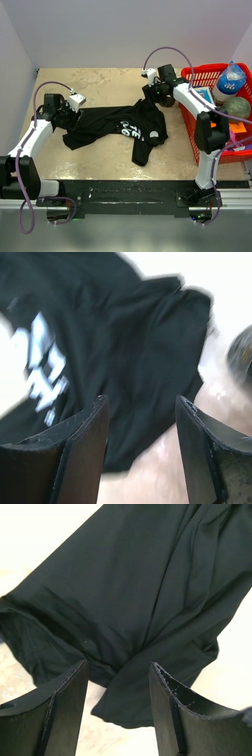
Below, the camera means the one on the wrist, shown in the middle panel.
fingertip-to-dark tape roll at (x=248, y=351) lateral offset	right: 11.9 cm
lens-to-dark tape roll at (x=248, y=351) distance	24.5 cm
